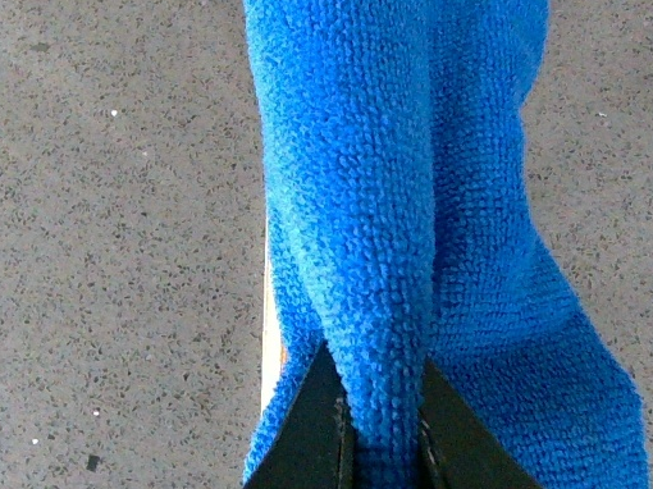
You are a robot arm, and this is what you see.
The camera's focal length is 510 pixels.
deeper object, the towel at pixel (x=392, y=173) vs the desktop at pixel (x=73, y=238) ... The desktop.
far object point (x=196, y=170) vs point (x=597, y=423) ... Point (x=196, y=170).
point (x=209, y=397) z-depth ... 260 mm.
